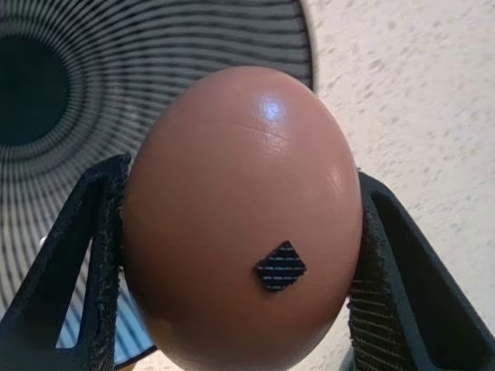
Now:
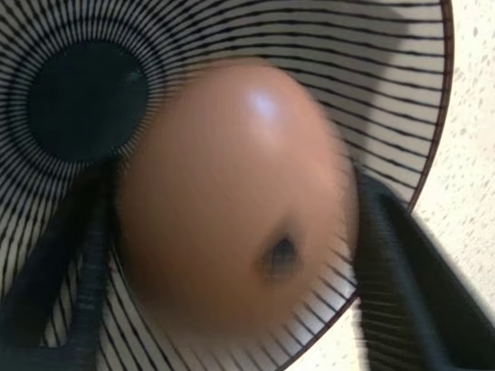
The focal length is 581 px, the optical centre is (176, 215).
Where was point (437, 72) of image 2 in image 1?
[296, 48]
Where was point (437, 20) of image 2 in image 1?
[285, 2]
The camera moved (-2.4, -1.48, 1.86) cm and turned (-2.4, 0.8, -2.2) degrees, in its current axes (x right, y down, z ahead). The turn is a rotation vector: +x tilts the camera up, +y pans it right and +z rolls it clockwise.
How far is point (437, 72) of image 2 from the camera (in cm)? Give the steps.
In image 1: (296, 48)
Lens distortion: small
With the camera's turn undone = (296, 48) rotated by (2.4, -0.8, 2.2) degrees = (296, 26)
Disparity in x = 296 - 437 = -141 px
Pixels from centre = 296 - 176 = 120 px
Depth = (focal length × move right - pixels from centre × move ahead) / disparity = (581 × (-2.4) - 120 × 1.86) / (-141) = (-1394.4 - 223.2) / (-141) = -1617.6 / (-141) = 11.5 cm
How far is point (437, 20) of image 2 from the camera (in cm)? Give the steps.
In image 1: (285, 2)
Lens distortion: small
With the camera's turn undone = (285, 2) rotated by (2.4, -0.8, 2.2) degrees = (287, -21)
Disparity in x = 287 - 437 = -150 px
Pixels from centre = 287 - 176 = 111 px
Depth = (focal length × move right - pixels from centre × move ahead) / disparity = (581 × (-2.4) - 111 × 1.86) / (-150) = (-1394.4 - 206.46) / (-150) = -1600.86 / (-150) = 10.7 cm
